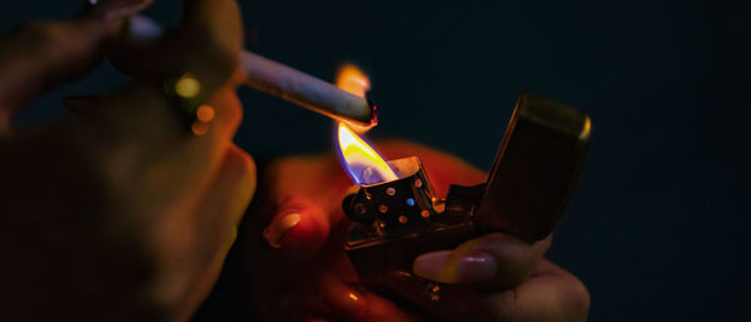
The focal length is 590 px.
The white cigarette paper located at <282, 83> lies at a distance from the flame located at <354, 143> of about 4.0 centimetres.
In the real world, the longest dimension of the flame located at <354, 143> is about 3.5 centimetres.
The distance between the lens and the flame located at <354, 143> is 17.2 centimetres.
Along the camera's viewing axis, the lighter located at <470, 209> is 16.6 centimetres out.
